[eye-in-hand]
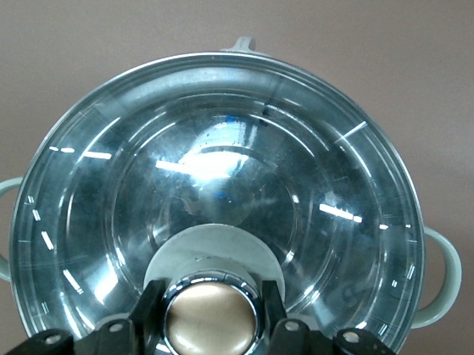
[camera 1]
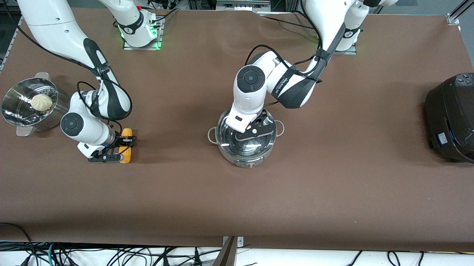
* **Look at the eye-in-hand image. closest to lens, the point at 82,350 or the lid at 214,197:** the point at 82,350
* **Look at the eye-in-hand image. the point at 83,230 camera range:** 19.8 centimetres
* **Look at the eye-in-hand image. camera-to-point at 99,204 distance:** 19.8 centimetres
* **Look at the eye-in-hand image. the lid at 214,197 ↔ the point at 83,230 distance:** 8.2 centimetres
